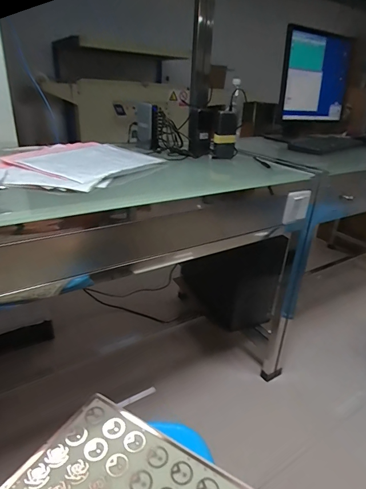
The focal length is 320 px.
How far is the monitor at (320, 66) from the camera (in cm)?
129.9
